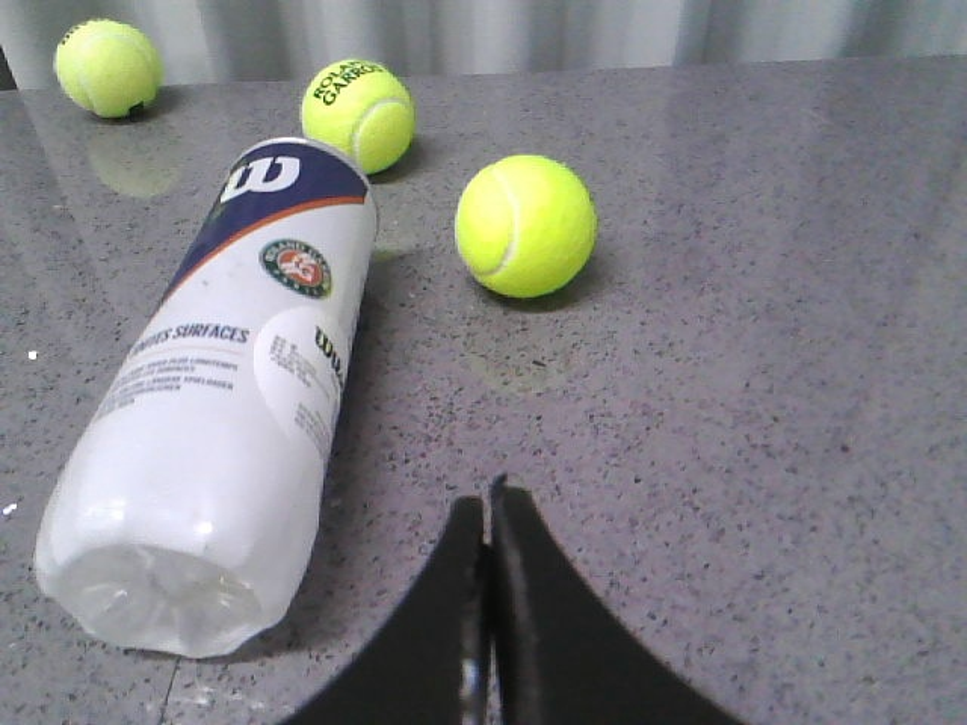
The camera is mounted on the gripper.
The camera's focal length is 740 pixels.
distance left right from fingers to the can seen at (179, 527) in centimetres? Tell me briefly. 8.0 cm left, approximately.
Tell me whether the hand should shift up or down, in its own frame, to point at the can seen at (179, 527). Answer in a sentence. Move the gripper down.
